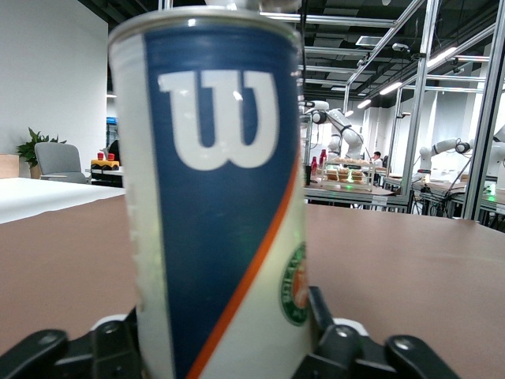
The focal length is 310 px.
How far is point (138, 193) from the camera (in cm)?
8.9
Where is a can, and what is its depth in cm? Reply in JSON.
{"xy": [203, 75], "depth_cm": 8.0}
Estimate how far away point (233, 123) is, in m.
0.083
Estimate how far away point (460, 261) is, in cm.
58.1
